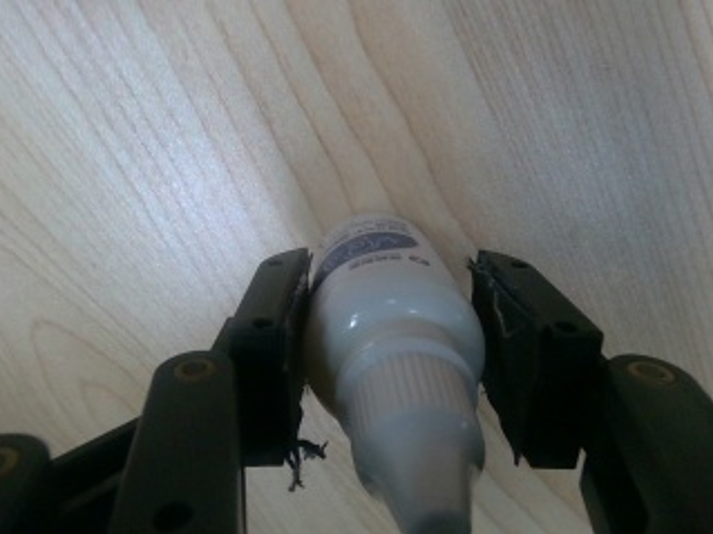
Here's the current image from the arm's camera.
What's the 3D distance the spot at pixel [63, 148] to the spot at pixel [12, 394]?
74 mm.

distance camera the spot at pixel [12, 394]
136 mm.

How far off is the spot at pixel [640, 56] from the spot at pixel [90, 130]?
130 mm.

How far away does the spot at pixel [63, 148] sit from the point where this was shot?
115 mm.

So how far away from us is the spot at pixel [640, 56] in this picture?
114 mm.

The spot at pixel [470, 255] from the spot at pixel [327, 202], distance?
40 mm.

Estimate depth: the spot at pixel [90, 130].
114 mm.

